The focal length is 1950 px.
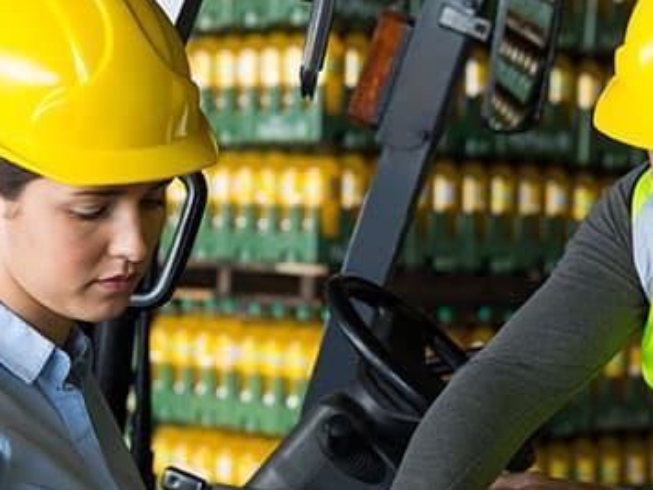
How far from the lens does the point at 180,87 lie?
78.8 inches

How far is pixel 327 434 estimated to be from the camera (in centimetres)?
317

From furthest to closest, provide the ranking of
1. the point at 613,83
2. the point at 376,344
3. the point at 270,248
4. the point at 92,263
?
the point at 270,248, the point at 376,344, the point at 613,83, the point at 92,263

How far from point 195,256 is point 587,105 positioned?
150 centimetres

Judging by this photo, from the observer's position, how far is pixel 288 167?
6.36 meters

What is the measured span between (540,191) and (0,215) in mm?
5006

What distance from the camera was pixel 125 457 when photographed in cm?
216

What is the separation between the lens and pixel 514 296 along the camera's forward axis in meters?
6.67

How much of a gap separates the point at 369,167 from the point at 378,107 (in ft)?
9.23

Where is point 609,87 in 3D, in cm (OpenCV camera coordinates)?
(39, -22, 267)

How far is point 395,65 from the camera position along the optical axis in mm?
3594

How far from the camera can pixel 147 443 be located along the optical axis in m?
3.38

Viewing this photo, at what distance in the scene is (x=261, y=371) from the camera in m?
6.46

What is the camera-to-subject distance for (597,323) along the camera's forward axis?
2938 millimetres

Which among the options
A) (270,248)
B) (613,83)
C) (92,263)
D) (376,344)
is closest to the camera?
(92,263)

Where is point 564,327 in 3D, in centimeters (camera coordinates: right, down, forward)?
(36, 12, 293)

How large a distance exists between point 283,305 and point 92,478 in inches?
181

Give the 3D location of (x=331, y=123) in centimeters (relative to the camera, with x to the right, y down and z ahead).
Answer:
(1, -38, 624)

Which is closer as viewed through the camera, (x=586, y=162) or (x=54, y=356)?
(x=54, y=356)

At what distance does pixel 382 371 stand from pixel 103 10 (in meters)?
1.28

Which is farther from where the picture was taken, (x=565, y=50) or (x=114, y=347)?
(x=565, y=50)

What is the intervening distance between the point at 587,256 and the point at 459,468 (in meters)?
0.43

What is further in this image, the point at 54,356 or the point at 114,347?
the point at 114,347
